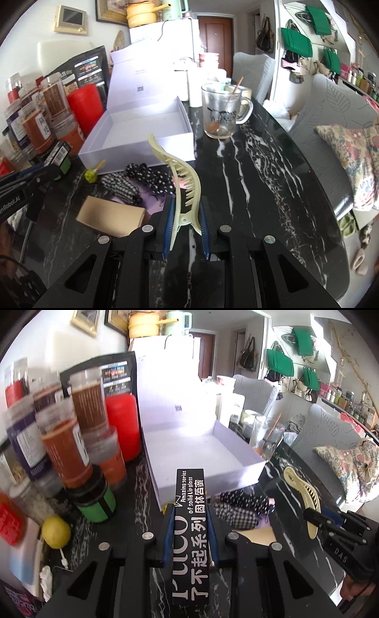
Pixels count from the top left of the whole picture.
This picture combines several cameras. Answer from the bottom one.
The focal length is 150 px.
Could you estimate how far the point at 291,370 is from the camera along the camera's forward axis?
4.059 feet

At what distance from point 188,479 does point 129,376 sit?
376 mm

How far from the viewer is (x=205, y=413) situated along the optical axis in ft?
1.358

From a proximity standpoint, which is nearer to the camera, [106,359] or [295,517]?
[295,517]

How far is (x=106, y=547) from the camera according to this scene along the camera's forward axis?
0.206 feet

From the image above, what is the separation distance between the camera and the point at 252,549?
0.064 metres

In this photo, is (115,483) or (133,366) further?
(133,366)

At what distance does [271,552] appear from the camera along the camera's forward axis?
0.060 meters

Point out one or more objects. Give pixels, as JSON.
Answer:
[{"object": "lemon", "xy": [56, 531]}]

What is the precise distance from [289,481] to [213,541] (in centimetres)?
15.7

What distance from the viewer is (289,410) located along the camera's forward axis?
1824 mm

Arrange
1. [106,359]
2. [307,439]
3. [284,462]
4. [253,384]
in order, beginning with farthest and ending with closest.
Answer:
[253,384]
[307,439]
[284,462]
[106,359]

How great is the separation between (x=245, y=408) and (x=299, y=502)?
68.5 cm

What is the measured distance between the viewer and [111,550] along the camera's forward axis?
6.2 centimetres

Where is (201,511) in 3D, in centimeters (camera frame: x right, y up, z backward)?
(1.0, -3.2, -10.9)

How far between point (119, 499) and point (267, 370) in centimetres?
221.5

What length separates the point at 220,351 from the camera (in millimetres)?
2579

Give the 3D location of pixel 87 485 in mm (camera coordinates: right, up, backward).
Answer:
(-146, -23, -172)
